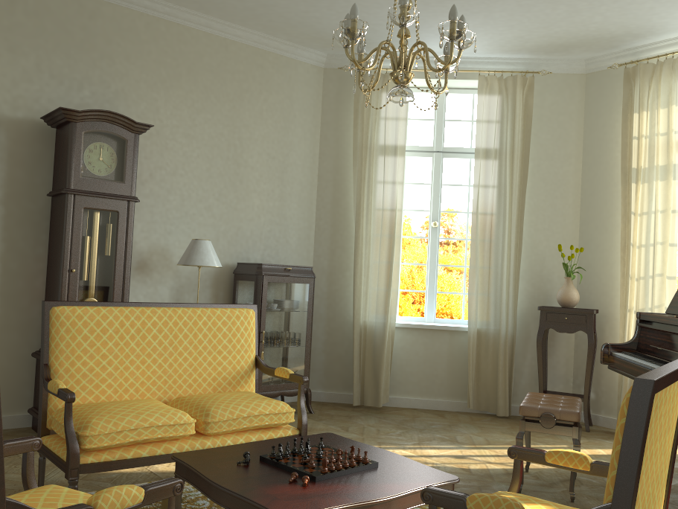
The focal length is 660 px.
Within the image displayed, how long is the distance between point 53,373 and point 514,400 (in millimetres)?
4639

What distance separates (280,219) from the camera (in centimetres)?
665

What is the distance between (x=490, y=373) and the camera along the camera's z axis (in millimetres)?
6527

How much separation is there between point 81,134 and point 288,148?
227 cm

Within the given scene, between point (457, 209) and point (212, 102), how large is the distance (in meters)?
2.78

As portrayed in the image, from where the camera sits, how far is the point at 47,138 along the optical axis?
5247mm

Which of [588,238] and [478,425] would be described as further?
[588,238]

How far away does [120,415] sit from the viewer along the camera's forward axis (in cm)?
320

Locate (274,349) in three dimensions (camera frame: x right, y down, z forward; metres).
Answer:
(-0.58, 0.86, 5.95)

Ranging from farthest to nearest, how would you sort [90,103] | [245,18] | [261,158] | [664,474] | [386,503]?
[261,158] → [245,18] → [90,103] → [386,503] → [664,474]

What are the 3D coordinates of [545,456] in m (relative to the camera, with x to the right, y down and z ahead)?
(0.75, 0.73, 2.37)

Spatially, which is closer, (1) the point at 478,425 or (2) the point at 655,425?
(2) the point at 655,425

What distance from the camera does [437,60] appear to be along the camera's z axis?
3094 millimetres

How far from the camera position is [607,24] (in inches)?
224

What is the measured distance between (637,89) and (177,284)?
4.57 metres

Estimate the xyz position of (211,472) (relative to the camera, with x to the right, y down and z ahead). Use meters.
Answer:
(-0.50, 0.87, 2.62)

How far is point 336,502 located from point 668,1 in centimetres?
482

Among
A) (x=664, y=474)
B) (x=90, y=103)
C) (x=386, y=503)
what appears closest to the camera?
(x=664, y=474)

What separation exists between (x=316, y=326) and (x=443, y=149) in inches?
91.7

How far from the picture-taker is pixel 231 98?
6.28m

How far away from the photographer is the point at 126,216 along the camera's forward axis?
5.15 metres

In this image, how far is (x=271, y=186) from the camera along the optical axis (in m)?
6.57

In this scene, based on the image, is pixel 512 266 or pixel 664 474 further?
pixel 512 266
